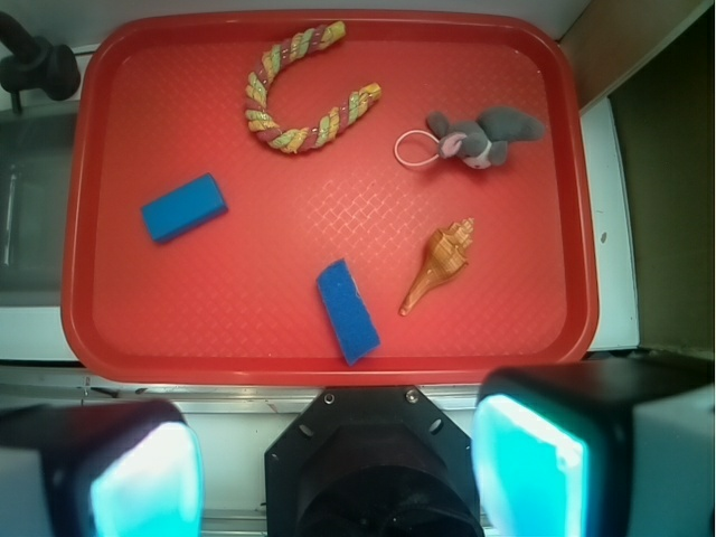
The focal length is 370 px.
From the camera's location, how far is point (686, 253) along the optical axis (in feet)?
0.835

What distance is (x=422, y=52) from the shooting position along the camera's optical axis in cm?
30.5

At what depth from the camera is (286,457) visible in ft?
0.818

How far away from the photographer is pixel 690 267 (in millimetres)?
251

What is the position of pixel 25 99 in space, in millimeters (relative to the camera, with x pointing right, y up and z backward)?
(-279, 155, -295)

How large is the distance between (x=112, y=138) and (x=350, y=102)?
0.197 metres

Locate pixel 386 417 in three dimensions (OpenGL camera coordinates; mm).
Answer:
(32, -100, -255)

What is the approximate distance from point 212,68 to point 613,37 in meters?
0.317

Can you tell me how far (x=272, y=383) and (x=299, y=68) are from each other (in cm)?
25.1

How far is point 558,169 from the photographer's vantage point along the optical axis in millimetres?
298

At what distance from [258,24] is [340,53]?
0.234 feet

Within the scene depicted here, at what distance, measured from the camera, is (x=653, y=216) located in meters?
0.282

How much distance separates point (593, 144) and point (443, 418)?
0.879 ft

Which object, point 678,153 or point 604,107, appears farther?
point 604,107

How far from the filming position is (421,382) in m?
0.267

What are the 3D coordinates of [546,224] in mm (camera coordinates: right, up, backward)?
(169, 41, -296)

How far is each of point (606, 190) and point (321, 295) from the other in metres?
0.263

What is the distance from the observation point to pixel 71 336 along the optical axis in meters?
0.259

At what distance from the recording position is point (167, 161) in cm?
29.0
